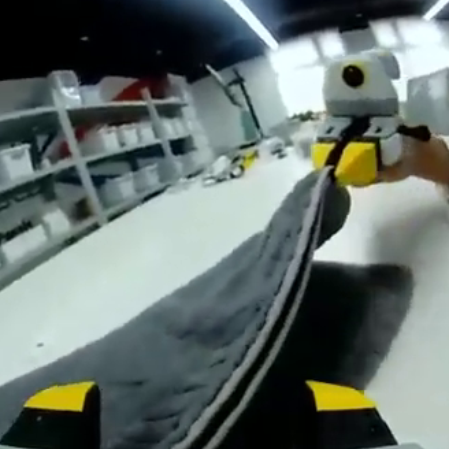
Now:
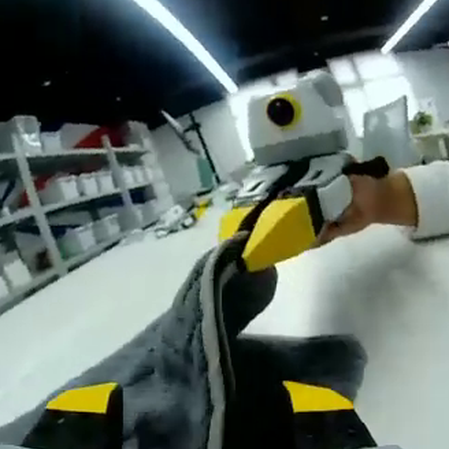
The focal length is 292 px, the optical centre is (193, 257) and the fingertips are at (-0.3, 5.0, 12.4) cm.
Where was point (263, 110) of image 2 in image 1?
[339, 72]
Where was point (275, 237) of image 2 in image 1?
[355, 167]
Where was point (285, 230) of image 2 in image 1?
[361, 164]
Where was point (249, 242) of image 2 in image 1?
[339, 167]
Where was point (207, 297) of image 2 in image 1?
[316, 201]
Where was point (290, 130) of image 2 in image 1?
[358, 91]
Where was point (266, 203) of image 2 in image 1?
[344, 143]
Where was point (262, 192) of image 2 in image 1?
[336, 135]
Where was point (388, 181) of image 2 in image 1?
[430, 144]
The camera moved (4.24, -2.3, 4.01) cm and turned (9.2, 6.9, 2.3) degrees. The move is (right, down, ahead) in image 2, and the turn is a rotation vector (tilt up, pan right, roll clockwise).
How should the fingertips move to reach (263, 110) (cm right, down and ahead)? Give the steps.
In image 1: (339, 72)
Lens distortion: too large to triangulate
Depth by eye ≈ 20.1 cm
Right of the camera ≈ 5.4 cm
Down from the camera ≈ -11.4 cm
Offset = (right, down, depth) - fingertips = (5.4, -11.4, 20.1) - (-0.3, 5.0, 12.4) = (5.7, -16.4, 7.7) cm
Would closing now pinch that exact spot? no
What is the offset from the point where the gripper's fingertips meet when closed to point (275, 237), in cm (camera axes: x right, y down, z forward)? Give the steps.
In image 1: (355, 167)
Lens distortion: too large to triangulate
Depth by eye ≈ 13.6 cm
Right of the camera = (x - centre x) × depth / focal length = (275 - 193) × 13.6 / 292 = 3.8 cm
Down from the camera = (y - centre y) × depth / focal length = (237 - 257) × 13.6 / 292 = -0.9 cm
Offset = (right, down, depth) - fingertips = (3.8, -0.9, 13.6) - (-0.3, 5.0, 12.4) = (4.1, -5.9, 1.2) cm
Would closing now pinch that exact spot? no
